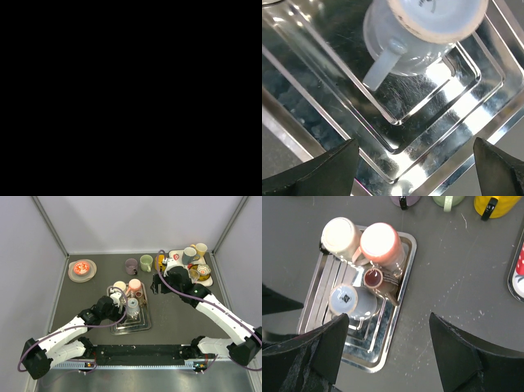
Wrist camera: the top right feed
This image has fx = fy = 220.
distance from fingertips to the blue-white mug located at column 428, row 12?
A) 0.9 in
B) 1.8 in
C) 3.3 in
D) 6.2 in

C) 3.3 in

